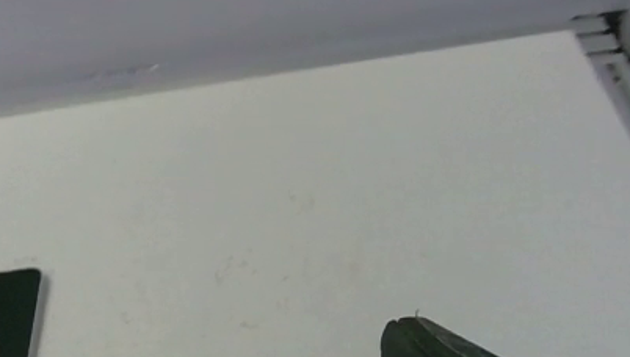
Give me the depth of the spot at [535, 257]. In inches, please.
The camera sees the spot at [535, 257] at a depth of 20.7 inches.

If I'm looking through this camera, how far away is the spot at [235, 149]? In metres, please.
Measured from the camera, the spot at [235, 149] is 0.628 metres away.

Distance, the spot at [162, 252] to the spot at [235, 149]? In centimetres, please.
The distance separating the spot at [162, 252] and the spot at [235, 149] is roughly 12.8 centimetres.

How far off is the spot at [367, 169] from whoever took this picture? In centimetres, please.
The spot at [367, 169] lies at roughly 59.9 centimetres from the camera.

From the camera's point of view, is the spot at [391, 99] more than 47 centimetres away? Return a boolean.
true

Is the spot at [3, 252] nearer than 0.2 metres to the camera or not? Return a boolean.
false

